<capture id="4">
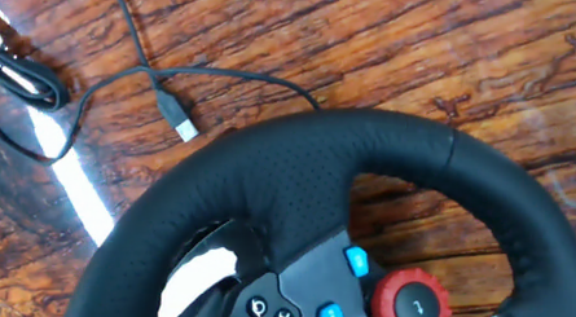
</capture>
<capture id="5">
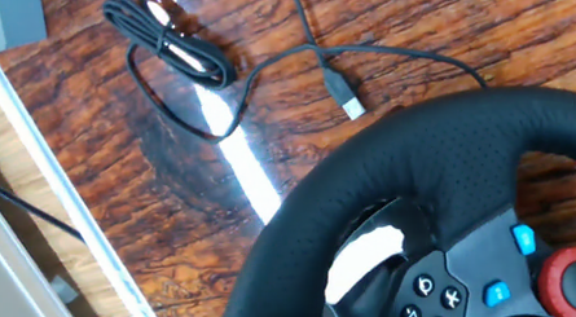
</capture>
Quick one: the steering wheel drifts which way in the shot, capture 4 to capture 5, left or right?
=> right
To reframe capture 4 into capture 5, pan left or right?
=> left
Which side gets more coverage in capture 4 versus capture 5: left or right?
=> right
